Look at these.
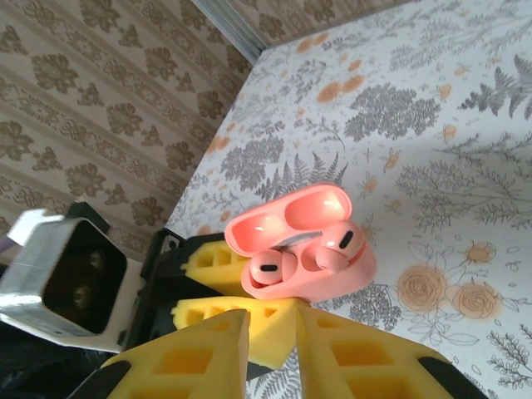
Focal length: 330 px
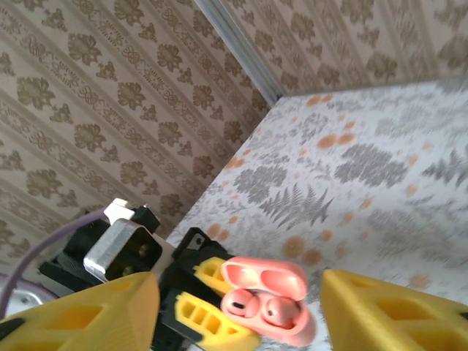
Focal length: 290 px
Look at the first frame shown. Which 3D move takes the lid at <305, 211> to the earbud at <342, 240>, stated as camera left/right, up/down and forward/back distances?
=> 0.5in right, then 0.4in down, then 0.8in back
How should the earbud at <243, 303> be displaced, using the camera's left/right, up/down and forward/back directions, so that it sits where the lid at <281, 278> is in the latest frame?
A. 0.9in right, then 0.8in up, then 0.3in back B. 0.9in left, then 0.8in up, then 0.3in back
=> A.
